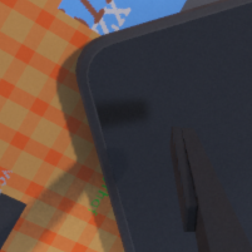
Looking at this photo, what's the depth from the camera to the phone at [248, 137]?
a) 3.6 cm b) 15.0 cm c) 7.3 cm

b)

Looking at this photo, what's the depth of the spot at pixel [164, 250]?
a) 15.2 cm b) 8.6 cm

a)

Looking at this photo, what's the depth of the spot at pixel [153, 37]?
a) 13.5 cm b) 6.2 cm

a)

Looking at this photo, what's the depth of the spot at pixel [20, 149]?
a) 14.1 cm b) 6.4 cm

a)

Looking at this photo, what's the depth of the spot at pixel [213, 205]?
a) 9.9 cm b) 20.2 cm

a)

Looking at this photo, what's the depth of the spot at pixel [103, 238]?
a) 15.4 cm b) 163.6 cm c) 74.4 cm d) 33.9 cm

a)

